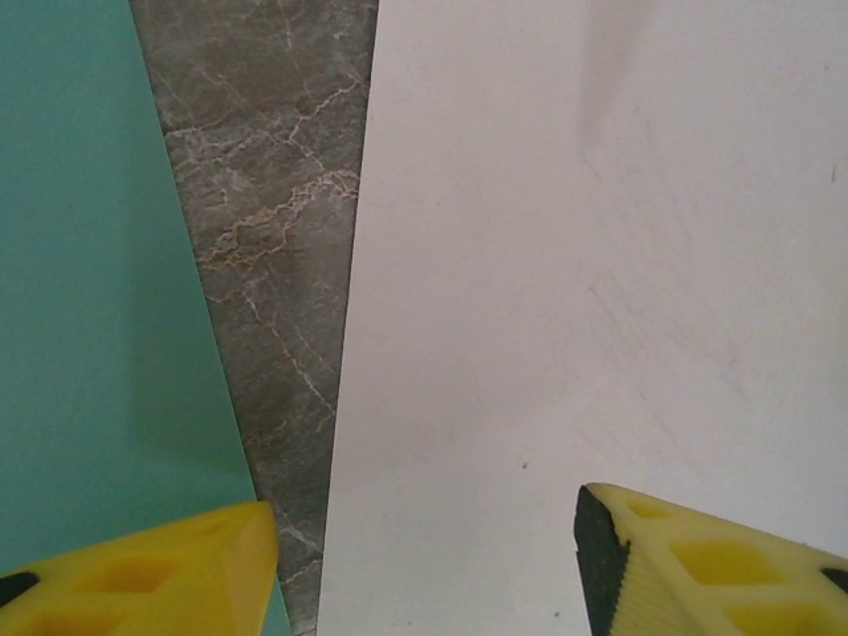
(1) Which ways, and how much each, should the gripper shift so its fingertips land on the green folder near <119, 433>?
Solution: The green folder near <119, 433> is 5.3 centimetres to the left, 1.5 centimetres up and 0.2 centimetres forward.
